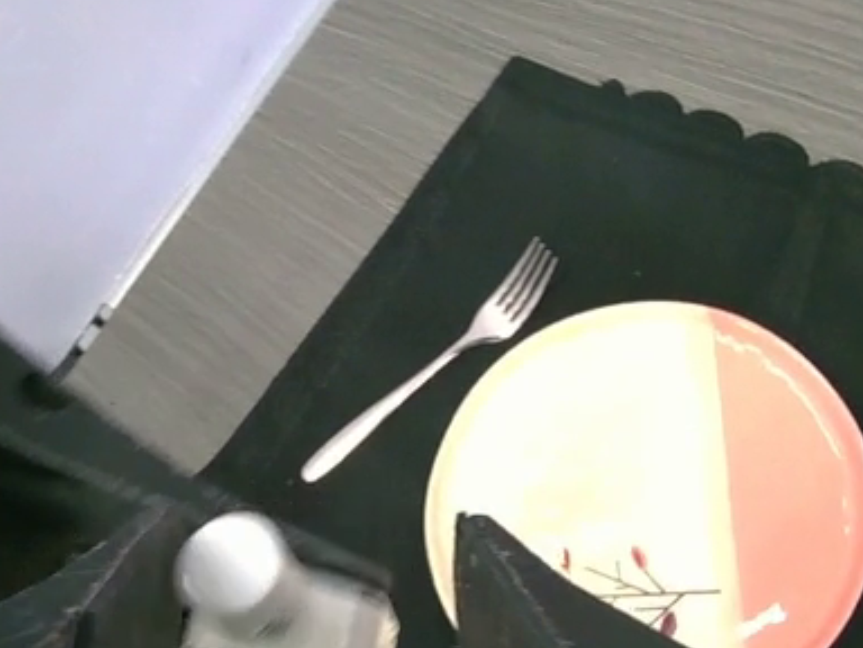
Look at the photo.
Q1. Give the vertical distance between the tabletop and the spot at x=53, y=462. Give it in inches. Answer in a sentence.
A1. Its height is 13.2 inches.

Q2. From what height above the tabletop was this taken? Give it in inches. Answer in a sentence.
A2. It's 17.4 inches up.

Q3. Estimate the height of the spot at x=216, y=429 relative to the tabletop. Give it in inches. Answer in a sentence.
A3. Its height is 0.0 inches.

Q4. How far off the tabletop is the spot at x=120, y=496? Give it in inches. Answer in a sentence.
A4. Its height is 12.8 inches.

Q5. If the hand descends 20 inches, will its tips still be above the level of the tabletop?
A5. no

